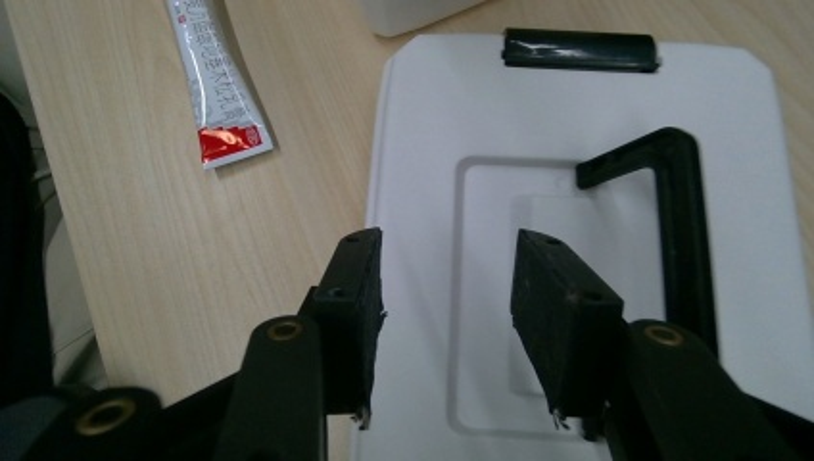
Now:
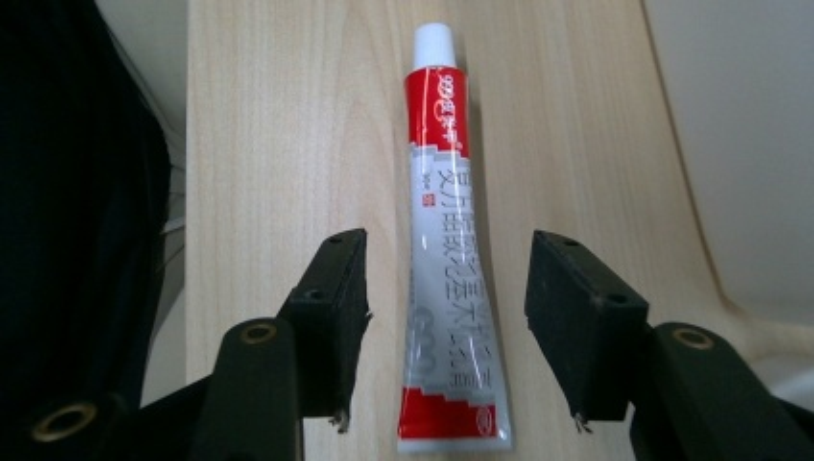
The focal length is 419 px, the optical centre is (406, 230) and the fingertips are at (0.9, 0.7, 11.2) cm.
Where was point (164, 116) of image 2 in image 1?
[9, 93]
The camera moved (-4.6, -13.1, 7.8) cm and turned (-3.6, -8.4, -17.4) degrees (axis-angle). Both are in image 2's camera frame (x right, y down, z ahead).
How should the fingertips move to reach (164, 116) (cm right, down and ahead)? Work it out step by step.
Same point in image 1: (9, 93)
Lens distortion: small
Without the rotation = (9, 93) rotated by (3.6, 8.4, 17.4) degrees = (157, -16)
Shift in y = -16 - 116 = -132 px
Pixels from centre = -16 - 230 = -246 px
Depth = (focal length · move down - pixels from centre · move ahead) / shift = (419 · (-13.1) - (-246) · 7.8) / (-132) = (-5488.9 - (-1918.8)) / (-132) = -3570.1 / (-132) = 27.0 cm
Right of the camera ≈ -15.8 cm
Down from the camera ≈ -7.4 cm
Offset = (right, down, depth) - fingertips = (-15.8, -7.4, 27.0) - (0.9, 0.7, 11.2) = (-16.7, -8.1, 15.8) cm
Between the fingers? no
